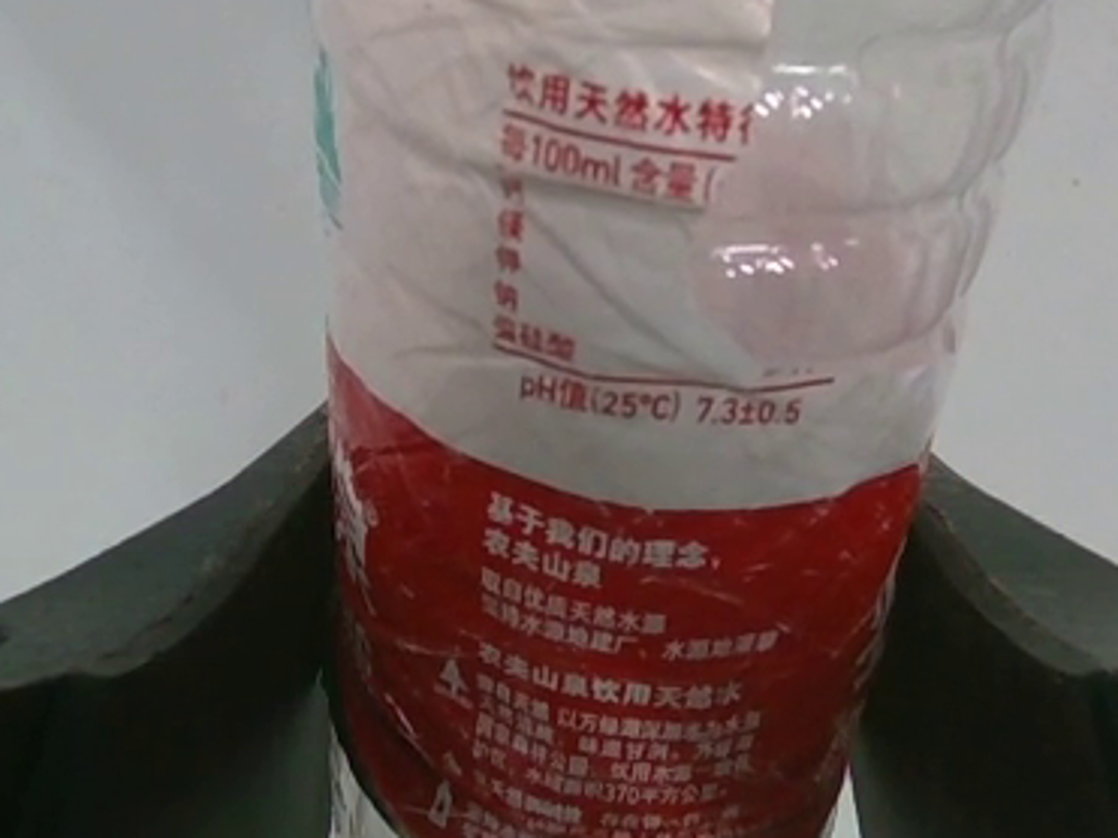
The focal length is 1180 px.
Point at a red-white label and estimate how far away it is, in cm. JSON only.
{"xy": [601, 697], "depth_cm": 8.8}
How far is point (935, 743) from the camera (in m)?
0.09
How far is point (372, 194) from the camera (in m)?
0.08
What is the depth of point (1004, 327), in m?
0.29
